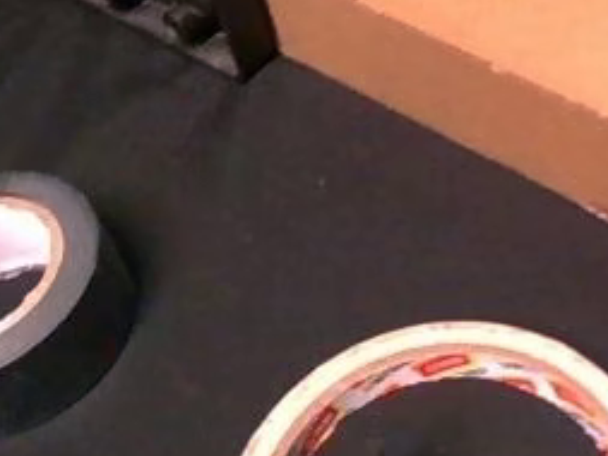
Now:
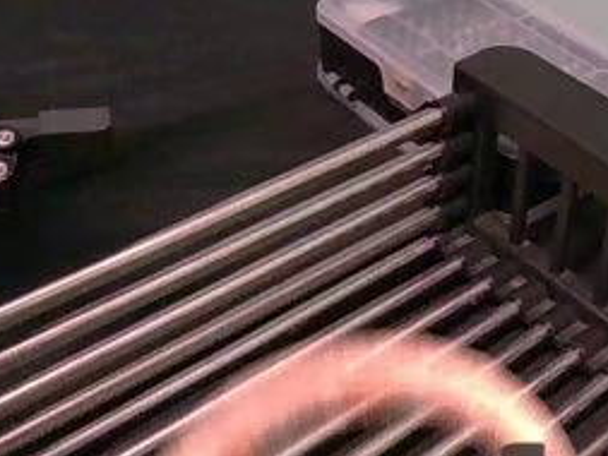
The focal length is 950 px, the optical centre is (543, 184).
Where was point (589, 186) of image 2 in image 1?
out of view
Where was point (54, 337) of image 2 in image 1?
out of view
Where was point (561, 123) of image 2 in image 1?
out of view
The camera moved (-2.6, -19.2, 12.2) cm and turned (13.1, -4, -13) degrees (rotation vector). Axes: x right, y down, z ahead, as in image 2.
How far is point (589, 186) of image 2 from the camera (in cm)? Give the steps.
Match in image 1: out of view, so can't triangulate
Depth by eye ≈ 32.9 cm
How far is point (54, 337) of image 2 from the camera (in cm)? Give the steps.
Match in image 1: out of view, so can't triangulate
Depth by eye ≈ 27.2 cm
